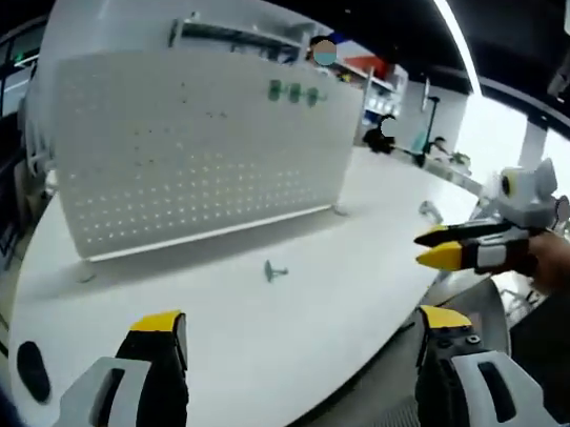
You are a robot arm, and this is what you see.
The Euclidean distance from the mounting plate at (195,151) to the hook assembly at (273,272) measures 0.262 m.
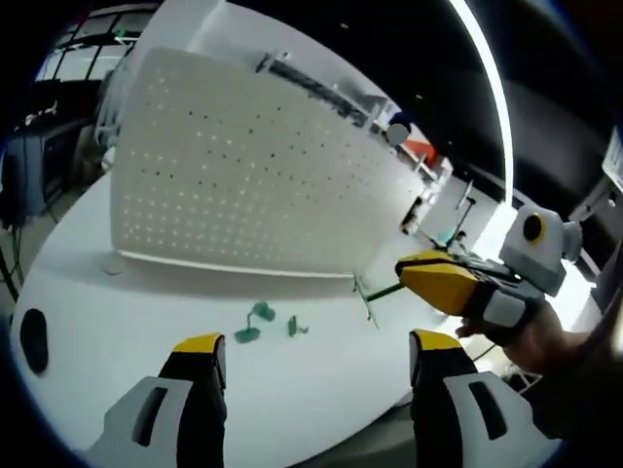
The Euclidean distance from the spot at (368,95) to the spot at (367,249) measures 3.064 m.
